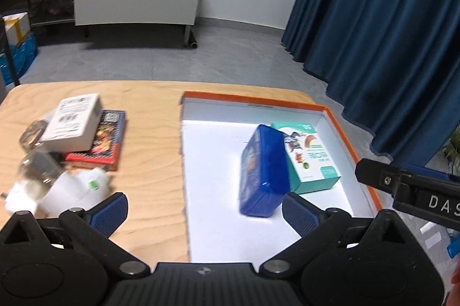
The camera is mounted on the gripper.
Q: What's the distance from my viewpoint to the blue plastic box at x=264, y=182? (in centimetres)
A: Looks like 22.6 cm.
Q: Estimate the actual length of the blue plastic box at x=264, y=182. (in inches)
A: 4.0 in or so.
